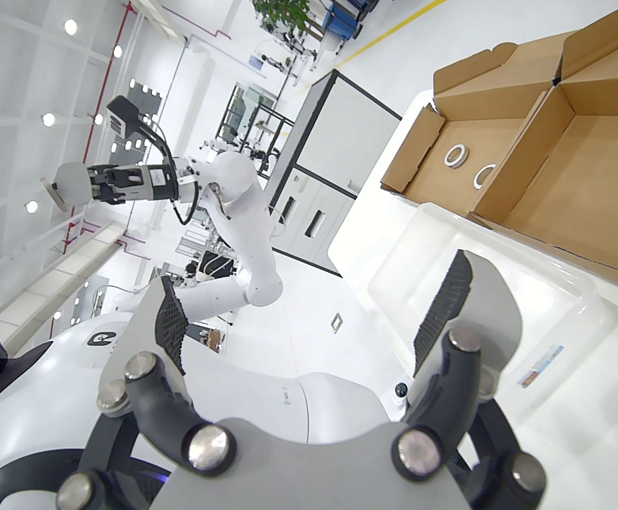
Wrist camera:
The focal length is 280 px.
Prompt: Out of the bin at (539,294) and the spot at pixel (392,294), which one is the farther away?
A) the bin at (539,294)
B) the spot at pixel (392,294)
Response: B

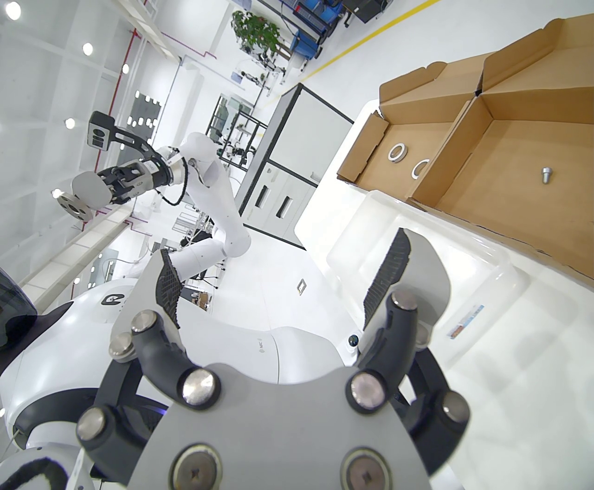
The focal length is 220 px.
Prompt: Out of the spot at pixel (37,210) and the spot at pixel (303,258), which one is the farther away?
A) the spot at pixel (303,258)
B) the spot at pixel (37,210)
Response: B

